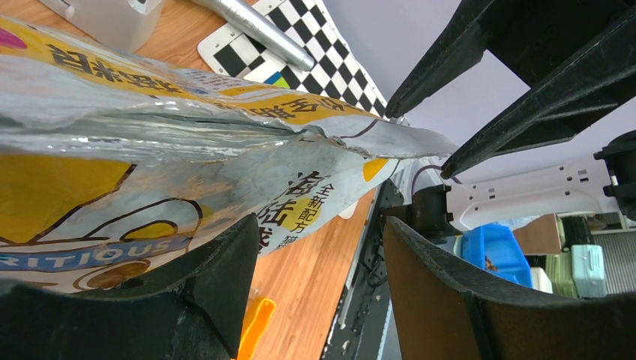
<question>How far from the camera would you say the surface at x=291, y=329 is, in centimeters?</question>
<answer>41.3 centimeters</answer>
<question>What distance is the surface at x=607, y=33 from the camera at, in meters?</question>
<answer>0.108 meters</answer>
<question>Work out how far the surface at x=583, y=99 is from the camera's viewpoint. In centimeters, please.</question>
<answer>12.8 centimeters</answer>
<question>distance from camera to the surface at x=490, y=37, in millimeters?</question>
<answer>157 millimeters</answer>
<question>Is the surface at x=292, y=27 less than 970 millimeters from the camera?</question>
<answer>Yes</answer>
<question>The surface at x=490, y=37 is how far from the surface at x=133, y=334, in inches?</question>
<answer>7.1 inches</answer>
